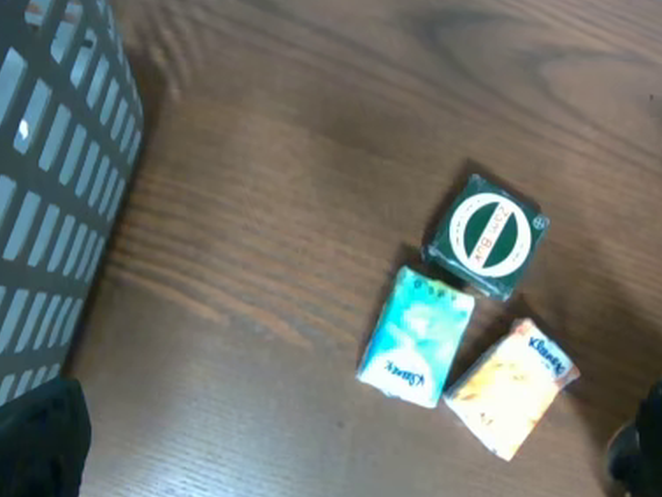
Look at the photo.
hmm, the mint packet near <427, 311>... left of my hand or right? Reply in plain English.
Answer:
Compared with the jaws, the mint packet near <427, 311> is off to the right.
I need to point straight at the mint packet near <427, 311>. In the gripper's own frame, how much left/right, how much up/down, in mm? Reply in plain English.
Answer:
The alignment correction needed for the mint packet near <427, 311> in the tool frame is 43 millimetres right and 141 millimetres down.
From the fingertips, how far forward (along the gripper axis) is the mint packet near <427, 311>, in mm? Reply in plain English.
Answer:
The approach-axis offset between the TCP and the mint packet near <427, 311> is 220 millimetres.
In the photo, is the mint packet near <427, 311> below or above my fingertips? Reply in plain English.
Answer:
The mint packet near <427, 311> appears above the fingertips in the photo.
